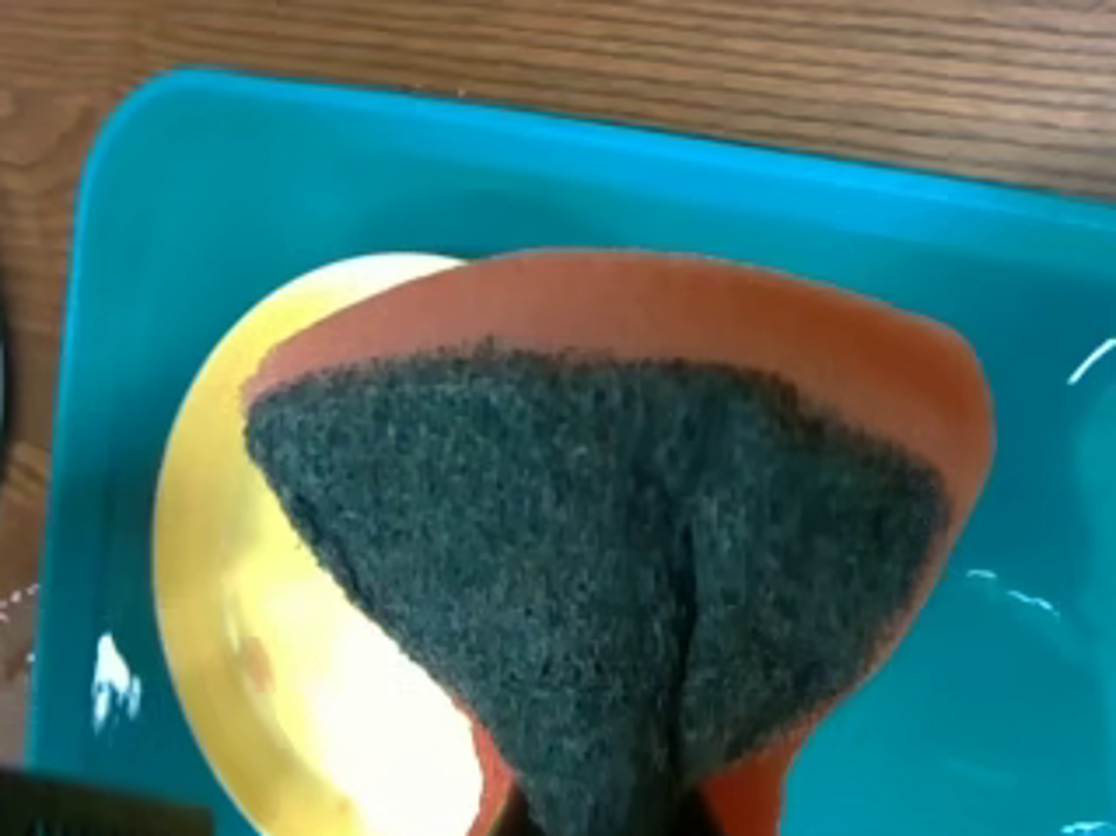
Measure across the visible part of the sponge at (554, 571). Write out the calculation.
True size ≈ 4.8 cm
Edge pixels: (279, 494), (875, 661)
Size in pixels = √((875 − 279)² + (661 − 494)²) = 619 px
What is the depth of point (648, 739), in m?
0.081
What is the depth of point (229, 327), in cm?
35.5
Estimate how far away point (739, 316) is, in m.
0.087
